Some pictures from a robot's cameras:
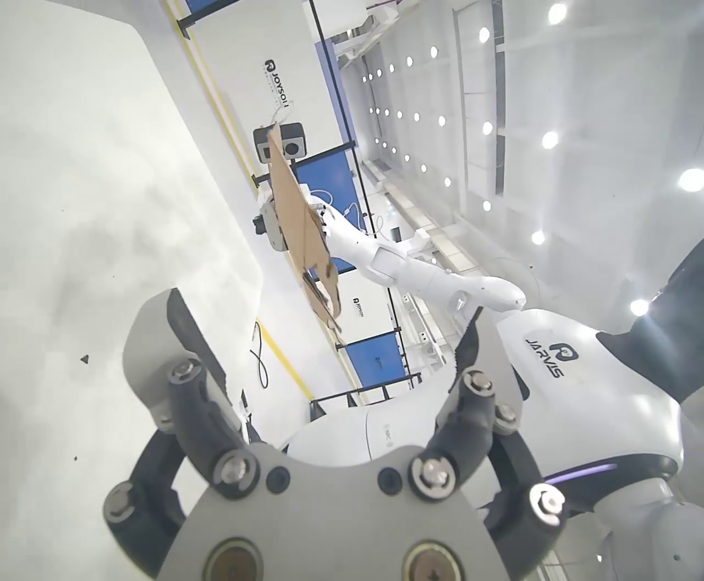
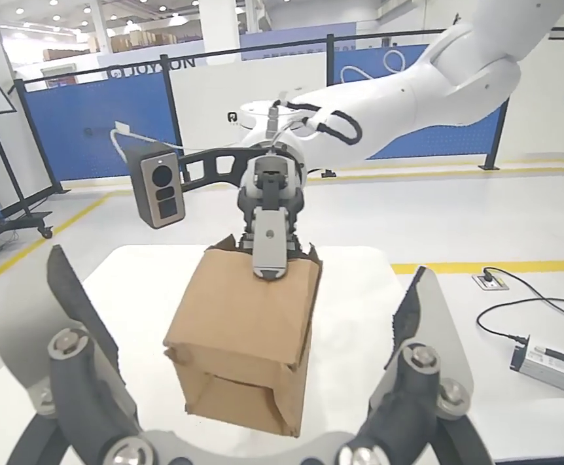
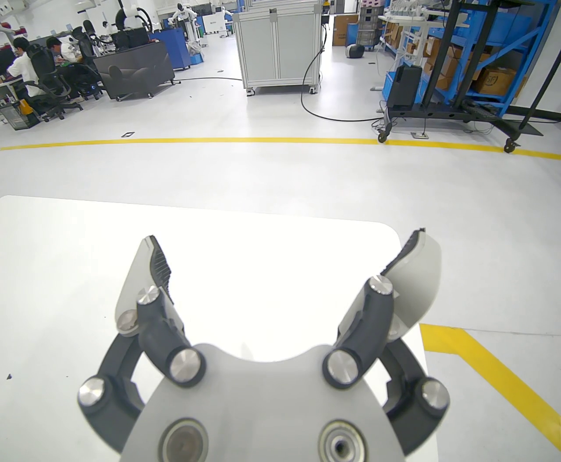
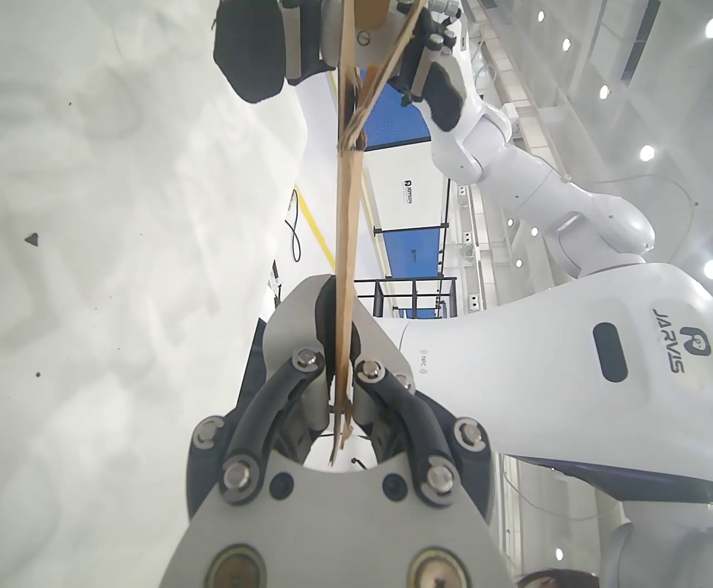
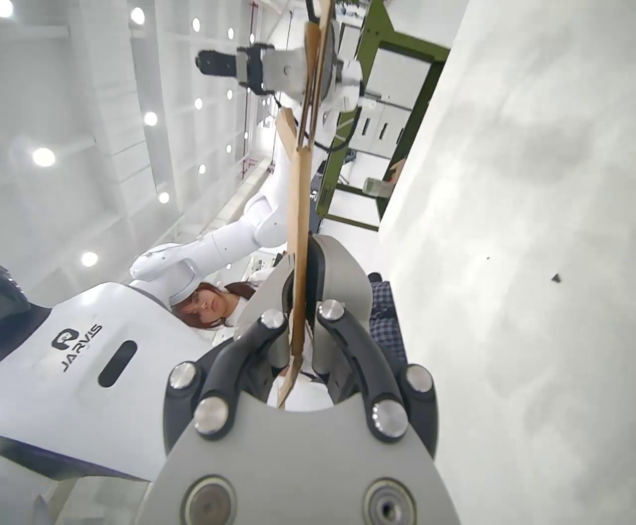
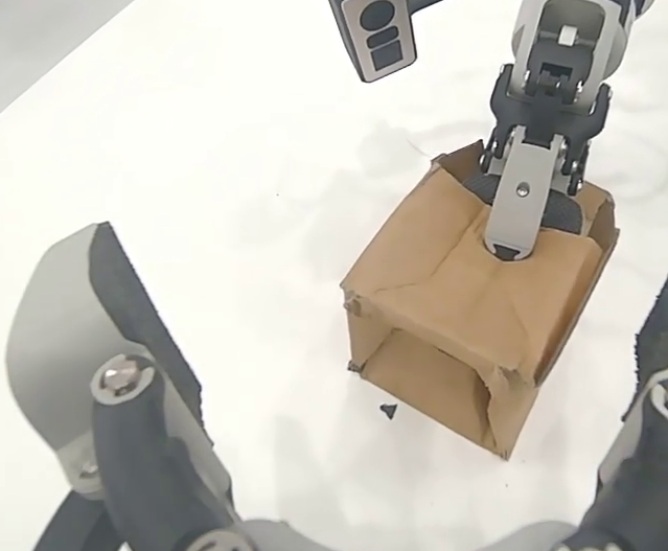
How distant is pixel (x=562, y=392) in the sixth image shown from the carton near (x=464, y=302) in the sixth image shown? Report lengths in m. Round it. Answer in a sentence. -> Measured in 3D, the distance from the carton near (x=464, y=302) in the sixth image shown to pixel (x=562, y=392) in the sixth image shown is 0.1 m.
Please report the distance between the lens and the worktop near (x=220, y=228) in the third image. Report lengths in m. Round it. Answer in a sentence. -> The estimated depth of the worktop near (x=220, y=228) in the third image from the camera is 0.4 m.
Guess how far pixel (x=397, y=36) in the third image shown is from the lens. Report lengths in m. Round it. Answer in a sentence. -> The estimated depth of pixel (x=397, y=36) in the third image shown from the camera is 3.3 m.
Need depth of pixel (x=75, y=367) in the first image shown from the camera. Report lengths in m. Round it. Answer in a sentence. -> Measured from the camera, pixel (x=75, y=367) in the first image shown is 0.2 m away.
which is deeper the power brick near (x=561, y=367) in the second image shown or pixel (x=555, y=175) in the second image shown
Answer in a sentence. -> Between the power brick near (x=561, y=367) in the second image shown and pixel (x=555, y=175) in the second image shown, the object deeper in the scene is pixel (x=555, y=175) in the second image shown.
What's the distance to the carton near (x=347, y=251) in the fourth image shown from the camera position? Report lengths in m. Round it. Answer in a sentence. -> The depth of the carton near (x=347, y=251) in the fourth image shown is 0.1 m.
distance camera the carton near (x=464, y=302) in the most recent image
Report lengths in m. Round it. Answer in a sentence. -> Judging by eye, the carton near (x=464, y=302) in the most recent image is 0.2 m from the camera.
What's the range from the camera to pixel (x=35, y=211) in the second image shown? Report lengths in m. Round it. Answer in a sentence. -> Pixel (x=35, y=211) in the second image shown is at a depth of 2.8 m.
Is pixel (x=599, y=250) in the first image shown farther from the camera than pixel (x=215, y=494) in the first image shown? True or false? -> True
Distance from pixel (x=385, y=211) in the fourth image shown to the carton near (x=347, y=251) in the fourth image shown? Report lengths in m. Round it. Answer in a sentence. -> From the carton near (x=347, y=251) in the fourth image shown to pixel (x=385, y=211) in the fourth image shown it is 4.3 m.
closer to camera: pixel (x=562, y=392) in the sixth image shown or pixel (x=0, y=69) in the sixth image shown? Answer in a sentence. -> In the depth comparison of pixel (x=562, y=392) in the sixth image shown and pixel (x=0, y=69) in the sixth image shown, the closer one is pixel (x=562, y=392) in the sixth image shown.
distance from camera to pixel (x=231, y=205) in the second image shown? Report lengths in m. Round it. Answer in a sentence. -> From the lens, pixel (x=231, y=205) in the second image shown is about 2.6 m away.
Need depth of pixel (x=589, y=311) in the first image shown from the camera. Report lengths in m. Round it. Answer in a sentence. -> Pixel (x=589, y=311) in the first image shown lies at roughly 3.8 m from the camera.
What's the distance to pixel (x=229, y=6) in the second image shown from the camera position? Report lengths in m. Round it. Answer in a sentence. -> The z-distance from the camera to pixel (x=229, y=6) in the second image shown is 3.9 m.
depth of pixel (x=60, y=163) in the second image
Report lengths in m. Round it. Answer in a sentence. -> Along the camera's viewing axis, pixel (x=60, y=163) in the second image is 3.2 m out.
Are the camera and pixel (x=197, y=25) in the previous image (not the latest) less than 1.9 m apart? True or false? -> False
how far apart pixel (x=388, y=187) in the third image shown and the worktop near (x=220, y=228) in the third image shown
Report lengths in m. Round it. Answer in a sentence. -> The estimated distance from the worktop near (x=220, y=228) in the third image shown to pixel (x=388, y=187) in the third image shown is 1.2 m.
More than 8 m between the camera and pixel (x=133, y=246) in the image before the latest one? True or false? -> False
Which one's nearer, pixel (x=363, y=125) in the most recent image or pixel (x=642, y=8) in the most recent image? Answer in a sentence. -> Of pixel (x=363, y=125) in the most recent image and pixel (x=642, y=8) in the most recent image, the camera is closer to pixel (x=642, y=8) in the most recent image.
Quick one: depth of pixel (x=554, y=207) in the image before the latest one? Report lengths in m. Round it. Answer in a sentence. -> The distance between the lens and pixel (x=554, y=207) in the image before the latest one is 0.2 m.
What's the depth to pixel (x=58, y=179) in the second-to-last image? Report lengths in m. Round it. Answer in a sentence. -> The camera is separated from pixel (x=58, y=179) in the second-to-last image by 3.2 m.
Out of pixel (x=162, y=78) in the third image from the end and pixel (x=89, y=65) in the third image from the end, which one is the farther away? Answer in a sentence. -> Between pixel (x=162, y=78) in the third image from the end and pixel (x=89, y=65) in the third image from the end, the more distant from the lens is pixel (x=162, y=78) in the third image from the end.
